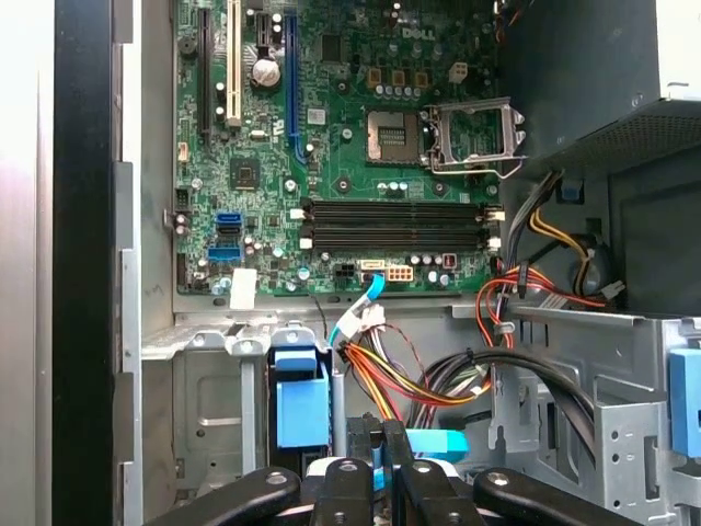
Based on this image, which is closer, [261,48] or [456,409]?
[261,48]

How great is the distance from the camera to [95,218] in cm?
14.8

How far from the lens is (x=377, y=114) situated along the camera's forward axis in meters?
0.325

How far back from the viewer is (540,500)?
96mm

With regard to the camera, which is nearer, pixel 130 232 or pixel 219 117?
pixel 130 232

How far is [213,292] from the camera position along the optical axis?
29.7 cm

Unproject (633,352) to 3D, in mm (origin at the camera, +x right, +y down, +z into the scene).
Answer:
(141, 42, 213)

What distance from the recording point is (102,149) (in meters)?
0.149

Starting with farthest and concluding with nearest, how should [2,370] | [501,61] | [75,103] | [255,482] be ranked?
[501,61] > [2,370] > [75,103] > [255,482]

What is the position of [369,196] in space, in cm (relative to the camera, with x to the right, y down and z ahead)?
(1.4, -5.4, 32.4)

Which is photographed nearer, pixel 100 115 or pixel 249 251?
pixel 100 115

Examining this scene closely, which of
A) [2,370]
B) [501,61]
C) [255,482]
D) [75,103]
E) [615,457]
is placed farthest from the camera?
[501,61]

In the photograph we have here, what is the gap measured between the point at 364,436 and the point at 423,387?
0.129m

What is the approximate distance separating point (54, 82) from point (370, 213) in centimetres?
20.8

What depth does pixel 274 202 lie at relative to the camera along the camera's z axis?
0.312 metres

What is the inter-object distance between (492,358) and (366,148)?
0.174 m

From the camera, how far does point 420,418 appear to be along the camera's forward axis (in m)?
0.280

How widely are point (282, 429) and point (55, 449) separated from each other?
0.252ft

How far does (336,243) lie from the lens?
1.025 feet

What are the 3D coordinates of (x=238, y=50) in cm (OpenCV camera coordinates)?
(-7.9, -15.3, 30.1)

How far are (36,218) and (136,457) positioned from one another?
23.4 cm

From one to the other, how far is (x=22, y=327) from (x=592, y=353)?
0.371 meters

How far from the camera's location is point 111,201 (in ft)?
0.491
